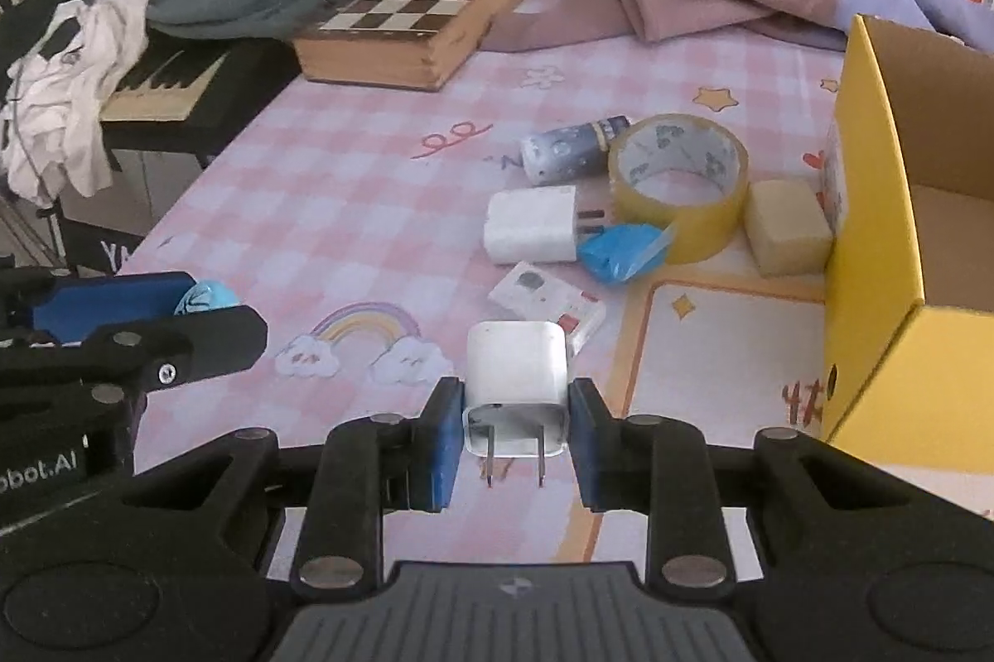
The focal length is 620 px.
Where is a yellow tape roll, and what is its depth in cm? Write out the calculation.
Pixel: (668, 141)
Edge pixels: (611, 189), (747, 189)
Span in the image = 747 - 611 = 136 px
Real span ≈ 7.8 cm
Depth = focal length × real span / span in the image = 620 × 7.8 / 136 = 35.6 cm
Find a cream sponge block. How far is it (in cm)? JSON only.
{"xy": [788, 231], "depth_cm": 32.1}
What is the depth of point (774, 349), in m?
0.30
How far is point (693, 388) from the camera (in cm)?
29.4
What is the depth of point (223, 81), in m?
0.55
